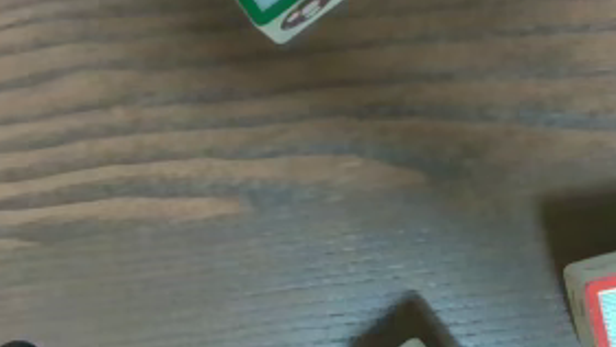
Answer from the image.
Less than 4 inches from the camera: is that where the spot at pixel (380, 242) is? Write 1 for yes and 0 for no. 0
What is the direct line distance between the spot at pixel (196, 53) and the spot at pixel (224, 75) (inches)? Roughly 0.5 inches
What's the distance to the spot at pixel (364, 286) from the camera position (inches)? Roughly 9.2 inches
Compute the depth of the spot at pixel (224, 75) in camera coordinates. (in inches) Roughly 9.4 inches
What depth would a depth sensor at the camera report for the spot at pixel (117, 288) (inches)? Roughly 9.7 inches
